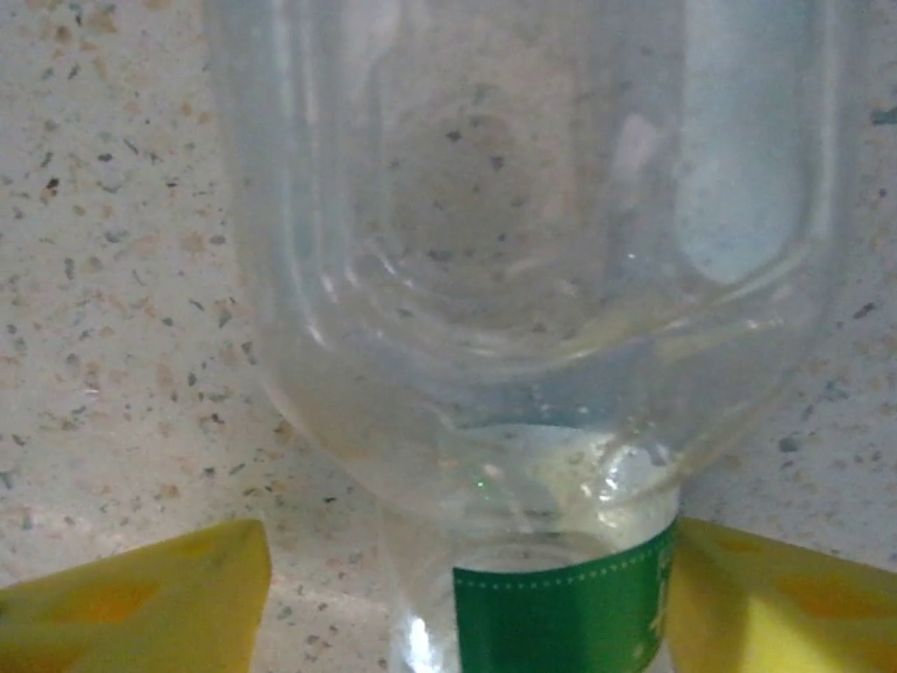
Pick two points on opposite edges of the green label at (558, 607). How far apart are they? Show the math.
True span ~ 2.6 cm
Edges: (456, 617), (664, 598)
Span in the image = sqrt((664 - 456)**2 + (617 - 598)**2) = 209 px
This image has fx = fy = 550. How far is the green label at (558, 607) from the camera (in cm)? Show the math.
Distance = focal length * true span / span in the image = 550 * 2.6 / 209 = 6.8 cm
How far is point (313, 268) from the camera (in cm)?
9.7
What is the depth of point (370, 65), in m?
0.091
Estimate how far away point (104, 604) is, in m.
0.071
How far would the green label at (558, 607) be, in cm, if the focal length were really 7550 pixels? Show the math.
Distance = focal length * true span / span in the image = 7550 * 2.6 / 209 = 93.9 cm
